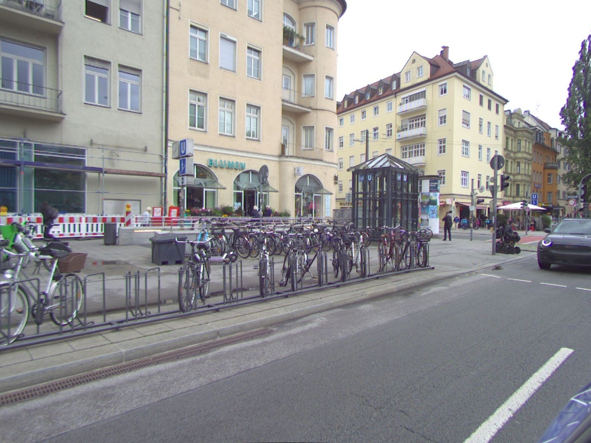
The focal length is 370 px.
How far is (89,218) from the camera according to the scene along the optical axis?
54.0ft

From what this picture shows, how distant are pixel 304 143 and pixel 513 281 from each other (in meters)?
20.8

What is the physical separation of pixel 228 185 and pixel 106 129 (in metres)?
7.38

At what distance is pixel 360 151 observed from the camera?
187ft

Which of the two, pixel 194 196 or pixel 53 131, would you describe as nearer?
pixel 53 131

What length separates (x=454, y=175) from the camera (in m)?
43.2

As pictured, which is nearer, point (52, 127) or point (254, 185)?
point (52, 127)

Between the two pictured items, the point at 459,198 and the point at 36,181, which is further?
the point at 459,198

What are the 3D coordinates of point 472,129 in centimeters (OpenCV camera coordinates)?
(2207, -1105, 4606)

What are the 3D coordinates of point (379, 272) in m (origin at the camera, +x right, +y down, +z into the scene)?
(1.97, 1.15, 8.66)

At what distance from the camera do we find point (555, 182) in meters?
67.5

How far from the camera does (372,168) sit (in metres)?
17.0

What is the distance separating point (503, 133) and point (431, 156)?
15330 mm

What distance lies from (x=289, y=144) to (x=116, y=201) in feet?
44.3

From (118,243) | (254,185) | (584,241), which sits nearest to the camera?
(584,241)

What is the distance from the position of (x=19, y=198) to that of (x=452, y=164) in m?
41.6

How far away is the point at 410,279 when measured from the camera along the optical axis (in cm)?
810

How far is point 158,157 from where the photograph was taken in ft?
64.7

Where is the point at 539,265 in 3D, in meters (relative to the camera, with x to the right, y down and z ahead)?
(7.45, 1.30, 11.36)

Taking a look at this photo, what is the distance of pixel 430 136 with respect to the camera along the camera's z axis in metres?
45.8

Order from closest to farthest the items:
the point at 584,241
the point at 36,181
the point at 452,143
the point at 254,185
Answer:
the point at 584,241
the point at 36,181
the point at 254,185
the point at 452,143

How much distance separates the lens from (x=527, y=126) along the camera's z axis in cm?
5578

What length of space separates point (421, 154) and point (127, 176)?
3724 centimetres
